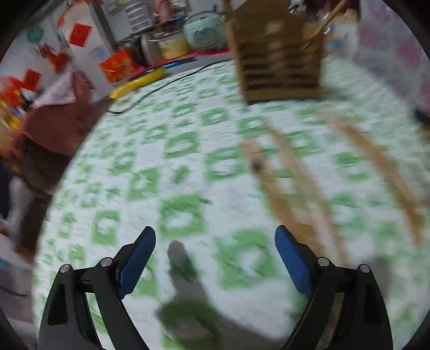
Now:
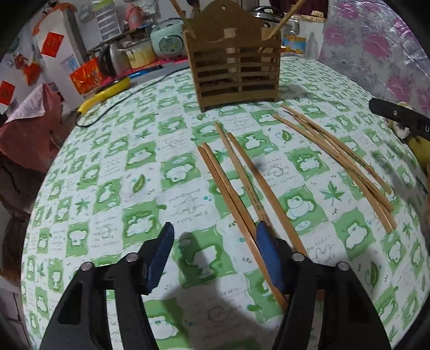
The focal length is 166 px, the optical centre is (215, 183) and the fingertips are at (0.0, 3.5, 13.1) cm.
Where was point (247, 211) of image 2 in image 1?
[294, 212]
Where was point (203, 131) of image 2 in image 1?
[248, 126]
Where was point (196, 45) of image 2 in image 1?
[242, 37]
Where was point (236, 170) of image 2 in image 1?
[285, 168]
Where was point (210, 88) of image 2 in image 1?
[254, 82]
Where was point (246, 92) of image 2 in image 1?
[289, 89]
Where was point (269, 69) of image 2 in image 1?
[312, 69]
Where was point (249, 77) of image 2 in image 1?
[292, 75]
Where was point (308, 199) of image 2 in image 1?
[352, 205]
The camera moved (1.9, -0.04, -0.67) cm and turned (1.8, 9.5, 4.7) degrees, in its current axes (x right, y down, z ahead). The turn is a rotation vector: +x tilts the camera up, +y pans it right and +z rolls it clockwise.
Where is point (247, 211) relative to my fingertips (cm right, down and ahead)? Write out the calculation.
Match in image 1: (294, 212)
Lens distortion: too large to triangulate
Depth by eye ≈ 13.9 cm
Right of the camera = (x - centre x) * depth / focal length = (247 - 215) * 13.9 / 166 = 2.7 cm
Down from the camera = (y - centre y) * depth / focal length = (211 - 183) * 13.9 / 166 = 2.3 cm
Offset = (right, down, depth) - fingertips = (2.7, 2.3, 13.9) - (0.0, 3.5, 13.1) = (2.7, -1.2, 0.8) cm
Between the fingers? maybe
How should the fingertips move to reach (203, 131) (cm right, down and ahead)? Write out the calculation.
Match in image 1: (248, 126)
Lens distortion: too large to triangulate
Depth by eye ≈ 21.4 cm
Right of the camera ≈ -1.7 cm
Down from the camera ≈ -6.9 cm
Offset = (right, down, depth) - fingertips = (-1.7, -6.9, 21.4) - (0.0, 3.5, 13.1) = (-1.7, -10.4, 8.3) cm
Between the fingers? no
